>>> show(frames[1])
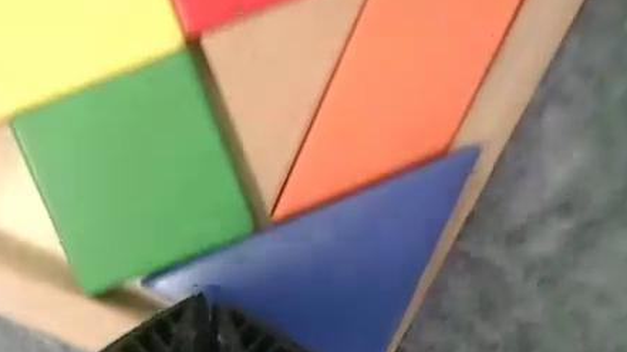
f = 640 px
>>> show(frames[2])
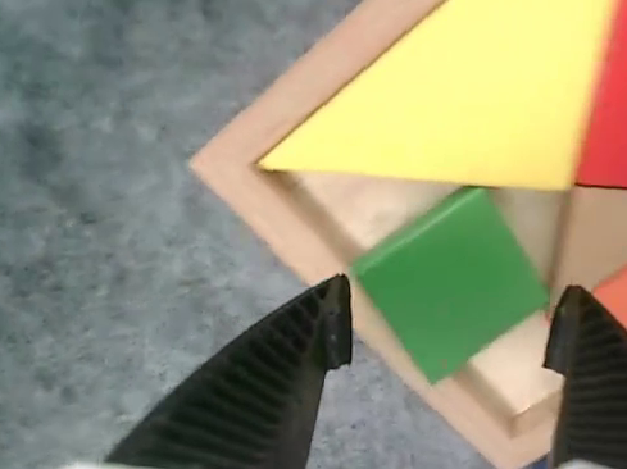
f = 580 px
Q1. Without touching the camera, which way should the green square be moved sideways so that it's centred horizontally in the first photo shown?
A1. right

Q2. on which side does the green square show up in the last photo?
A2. right

